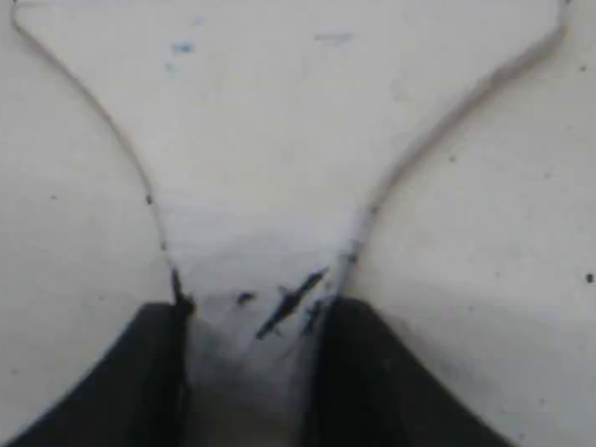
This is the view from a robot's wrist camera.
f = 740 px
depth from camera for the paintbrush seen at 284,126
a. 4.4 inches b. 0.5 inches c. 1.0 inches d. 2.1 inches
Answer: a
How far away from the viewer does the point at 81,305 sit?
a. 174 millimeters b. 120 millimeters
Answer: b
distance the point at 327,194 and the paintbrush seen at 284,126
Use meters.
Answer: 0.012 meters
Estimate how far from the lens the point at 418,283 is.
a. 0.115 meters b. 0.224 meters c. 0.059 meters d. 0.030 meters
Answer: a
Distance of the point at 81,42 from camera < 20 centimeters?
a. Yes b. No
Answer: a
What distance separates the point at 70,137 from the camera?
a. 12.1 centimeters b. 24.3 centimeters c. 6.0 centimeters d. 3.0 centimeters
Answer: a
